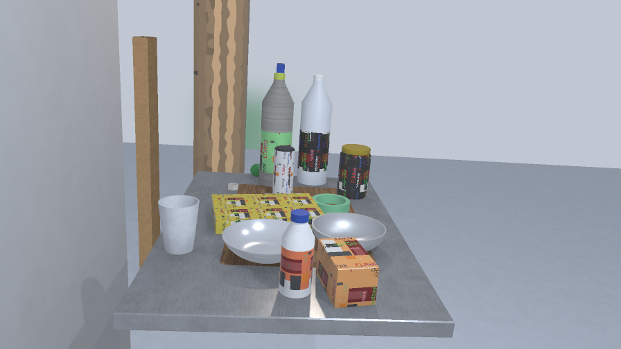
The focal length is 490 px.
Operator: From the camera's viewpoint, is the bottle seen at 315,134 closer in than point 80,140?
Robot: Nope
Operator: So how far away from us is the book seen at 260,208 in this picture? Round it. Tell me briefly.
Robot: It's roughly 1.10 m from the lens.
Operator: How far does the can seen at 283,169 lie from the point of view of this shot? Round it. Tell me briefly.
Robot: Roughly 1.24 m.
